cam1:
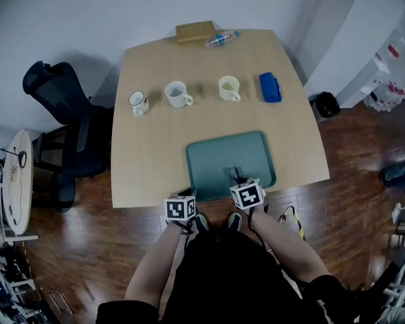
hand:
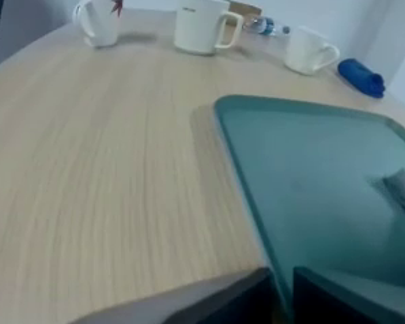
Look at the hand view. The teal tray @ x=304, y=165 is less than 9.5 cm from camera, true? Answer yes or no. no
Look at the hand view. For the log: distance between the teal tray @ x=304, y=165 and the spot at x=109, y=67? around 28.4 cm
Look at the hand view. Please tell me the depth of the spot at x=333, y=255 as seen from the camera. around 10.7 cm
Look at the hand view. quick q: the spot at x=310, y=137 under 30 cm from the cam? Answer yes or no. yes
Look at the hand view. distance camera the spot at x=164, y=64 around 30.2 cm
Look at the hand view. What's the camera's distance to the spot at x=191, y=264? around 10.5 cm
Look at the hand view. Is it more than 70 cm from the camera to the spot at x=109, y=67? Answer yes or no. no
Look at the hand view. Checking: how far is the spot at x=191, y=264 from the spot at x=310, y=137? around 17.7 cm
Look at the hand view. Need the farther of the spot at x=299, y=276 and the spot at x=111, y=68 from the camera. the spot at x=111, y=68
